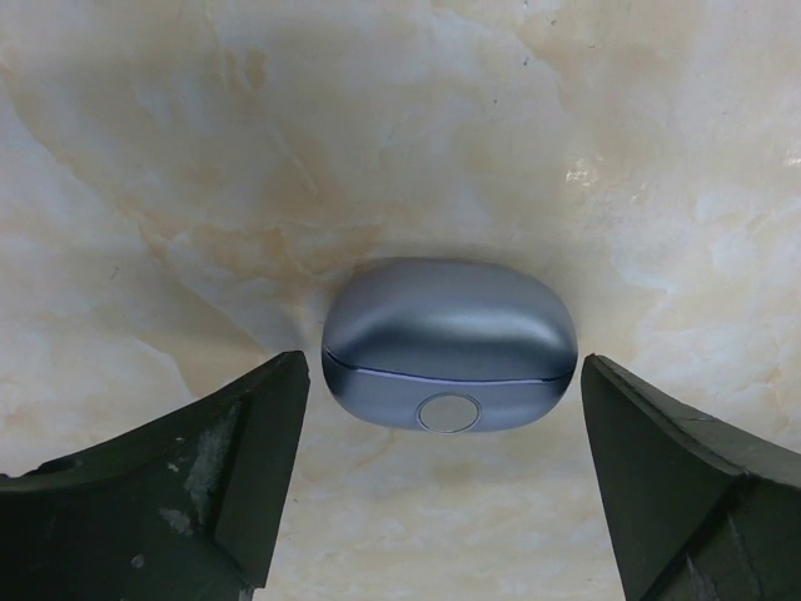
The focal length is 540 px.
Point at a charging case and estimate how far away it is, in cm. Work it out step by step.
Position in the image: (452, 353)
Edge pixels: (324, 332), (575, 361)
Size in the image = √((575 − 324)² + (361 − 332)²) = 253 px
Actual size ≈ 6.1 cm
Distance = focal length × actual size ÷ size in the image = 540 × 6.1 ÷ 253 = 13.0 cm
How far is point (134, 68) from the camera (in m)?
0.106
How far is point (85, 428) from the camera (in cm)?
17.0
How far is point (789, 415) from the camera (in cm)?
18.7
